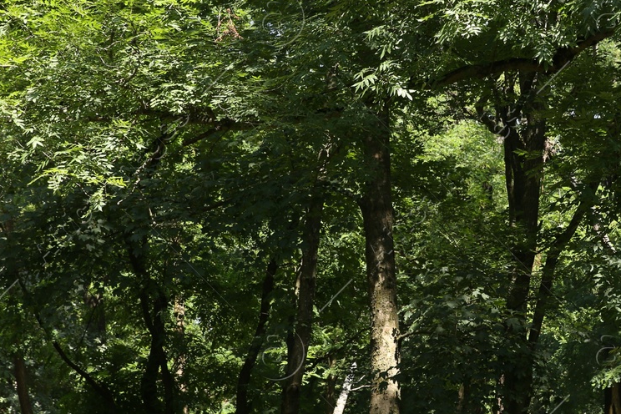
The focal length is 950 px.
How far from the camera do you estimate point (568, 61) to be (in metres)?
8.76

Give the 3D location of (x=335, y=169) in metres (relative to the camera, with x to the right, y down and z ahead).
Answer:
(0.26, -0.37, 9.39)

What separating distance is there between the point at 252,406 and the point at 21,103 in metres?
7.26

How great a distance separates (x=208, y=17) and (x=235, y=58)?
1.82m

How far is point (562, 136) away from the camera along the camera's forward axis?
8.52 meters

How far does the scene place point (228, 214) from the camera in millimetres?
9536

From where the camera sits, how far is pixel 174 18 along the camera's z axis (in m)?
9.04

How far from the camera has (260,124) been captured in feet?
27.8

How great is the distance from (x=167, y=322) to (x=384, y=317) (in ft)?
16.6

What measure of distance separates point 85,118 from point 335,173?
2513 millimetres

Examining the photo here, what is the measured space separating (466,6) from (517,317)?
407cm

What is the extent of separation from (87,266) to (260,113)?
332 centimetres

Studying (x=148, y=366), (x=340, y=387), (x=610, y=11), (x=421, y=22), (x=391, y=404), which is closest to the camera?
(x=610, y=11)

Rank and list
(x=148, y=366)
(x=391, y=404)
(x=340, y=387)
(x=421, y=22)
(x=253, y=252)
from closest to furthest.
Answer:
(x=421, y=22)
(x=391, y=404)
(x=253, y=252)
(x=148, y=366)
(x=340, y=387)

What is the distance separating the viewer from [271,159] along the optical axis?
9.21 metres

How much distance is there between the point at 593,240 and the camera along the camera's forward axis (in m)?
8.31

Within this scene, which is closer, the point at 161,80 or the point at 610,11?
the point at 610,11

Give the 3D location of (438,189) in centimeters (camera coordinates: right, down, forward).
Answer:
(163, -23, 1202)

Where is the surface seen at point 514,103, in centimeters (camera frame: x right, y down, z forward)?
(260, -132, 1188)

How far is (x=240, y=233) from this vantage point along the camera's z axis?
31.5ft

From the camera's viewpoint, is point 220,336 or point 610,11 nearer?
point 610,11

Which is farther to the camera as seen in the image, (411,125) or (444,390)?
(411,125)

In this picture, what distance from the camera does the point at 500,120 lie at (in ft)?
43.9
